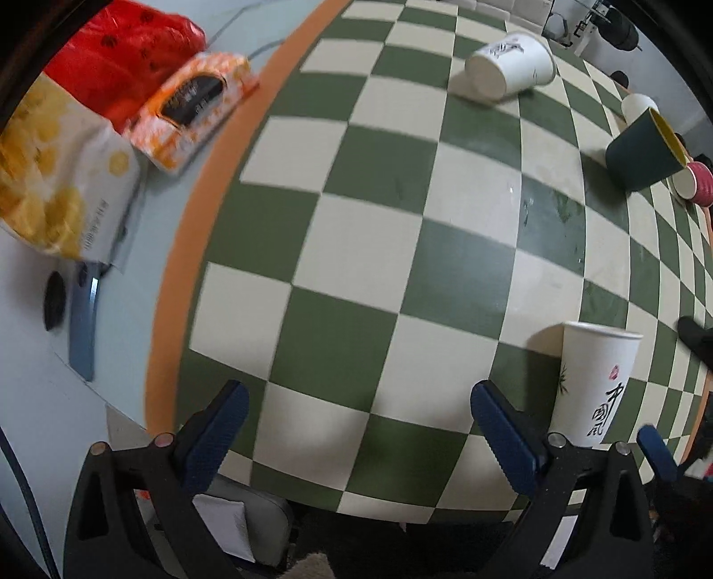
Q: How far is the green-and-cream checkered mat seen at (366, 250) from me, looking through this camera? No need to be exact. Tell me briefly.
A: It's roughly 24 centimeters from the lens.
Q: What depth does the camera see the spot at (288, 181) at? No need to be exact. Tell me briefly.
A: It's 25 centimeters away.
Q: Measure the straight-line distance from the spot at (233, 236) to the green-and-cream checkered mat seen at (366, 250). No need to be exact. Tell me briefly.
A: Roughly 14 centimeters in a straight line.
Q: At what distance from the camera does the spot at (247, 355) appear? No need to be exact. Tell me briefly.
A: Somewhere near 24 centimeters.
